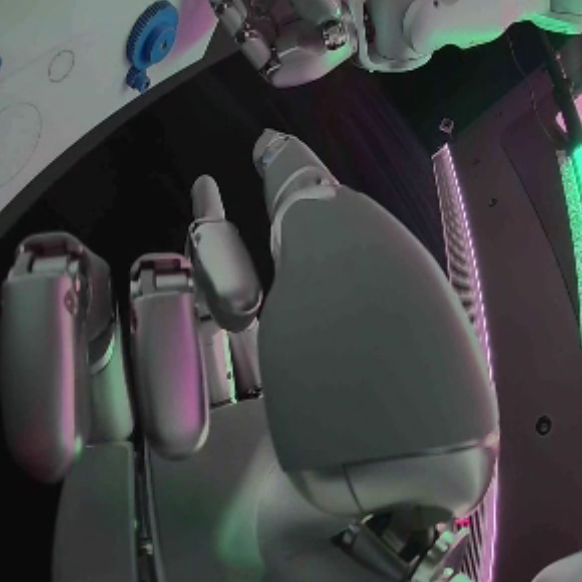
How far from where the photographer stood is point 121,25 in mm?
149

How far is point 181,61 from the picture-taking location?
29.5 centimetres

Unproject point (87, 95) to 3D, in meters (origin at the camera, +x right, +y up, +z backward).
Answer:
(-0.183, 0.133, -0.171)

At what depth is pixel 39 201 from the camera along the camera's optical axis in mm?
213

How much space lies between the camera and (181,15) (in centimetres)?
21.2

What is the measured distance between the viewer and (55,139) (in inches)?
6.56

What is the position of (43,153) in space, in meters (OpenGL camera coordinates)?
(-0.219, 0.087, -0.162)

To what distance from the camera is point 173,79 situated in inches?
13.05

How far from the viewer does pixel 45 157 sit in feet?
0.550

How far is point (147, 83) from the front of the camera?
0.223 metres

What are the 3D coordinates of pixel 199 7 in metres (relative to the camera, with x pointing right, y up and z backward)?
(-0.107, 0.260, -0.229)

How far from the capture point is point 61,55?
11.5 cm
